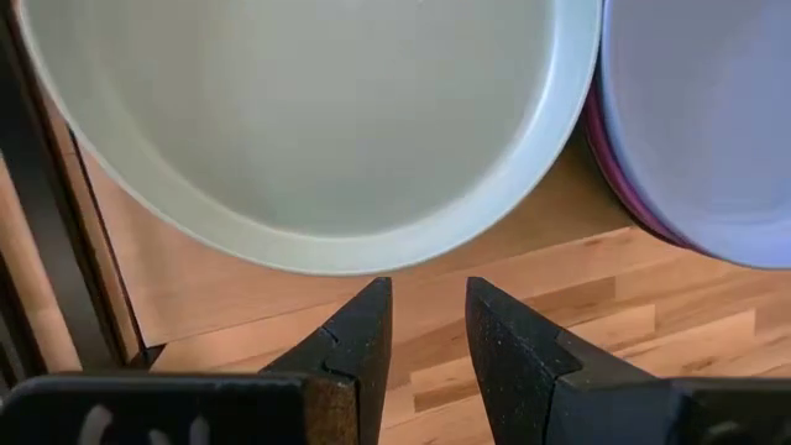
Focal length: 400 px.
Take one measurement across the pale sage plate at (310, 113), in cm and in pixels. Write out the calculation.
Physical span ≈ 16.9 cm
Edge pixels: (78, 137), (567, 137)
Span in the image = 567 - 78 = 489 px
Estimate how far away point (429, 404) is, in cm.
38.7
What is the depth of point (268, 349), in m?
0.339
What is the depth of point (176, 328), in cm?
17.8
